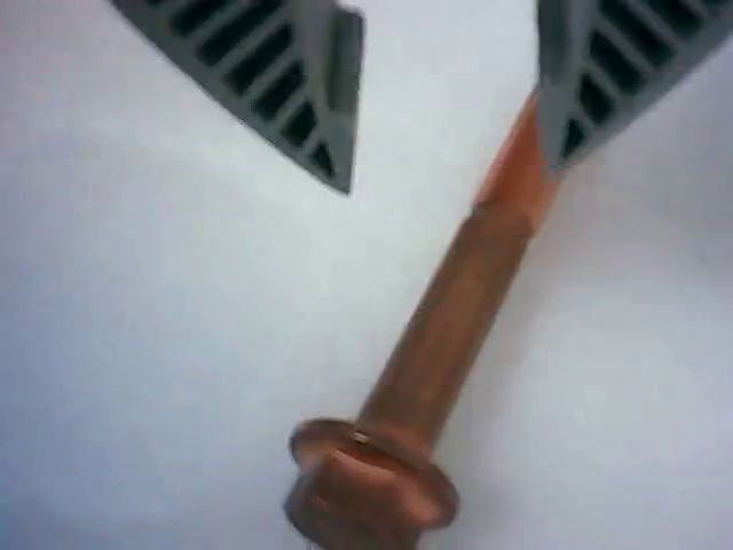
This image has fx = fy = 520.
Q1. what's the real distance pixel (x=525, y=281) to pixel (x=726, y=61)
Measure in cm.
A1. 8.1 centimeters

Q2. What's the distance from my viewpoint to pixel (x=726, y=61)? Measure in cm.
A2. 13.7 centimeters

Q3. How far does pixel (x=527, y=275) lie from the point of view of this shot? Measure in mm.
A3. 171 millimeters

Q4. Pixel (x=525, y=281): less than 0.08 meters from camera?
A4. no

